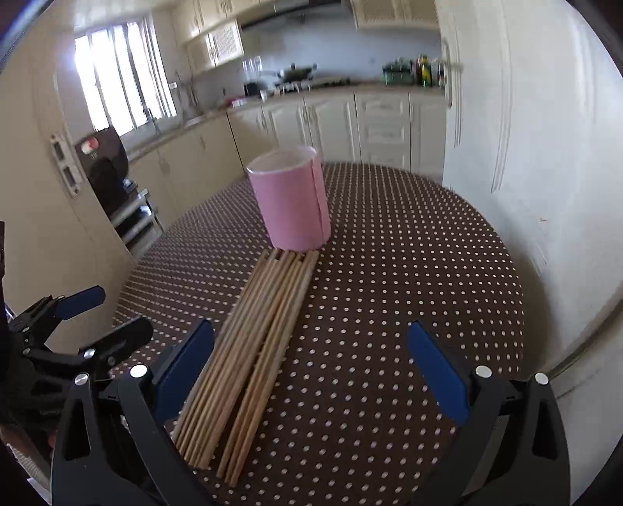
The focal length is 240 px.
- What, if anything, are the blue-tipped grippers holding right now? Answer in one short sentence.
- The grippers are open and don't appear to be holding anything.
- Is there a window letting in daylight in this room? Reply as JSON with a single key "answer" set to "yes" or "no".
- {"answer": "yes"}
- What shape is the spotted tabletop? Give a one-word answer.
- Round
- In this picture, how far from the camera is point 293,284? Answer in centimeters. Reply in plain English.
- 25.2 centimetres or so.
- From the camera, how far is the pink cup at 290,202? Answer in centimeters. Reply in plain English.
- 24.6 centimetres from the camera.
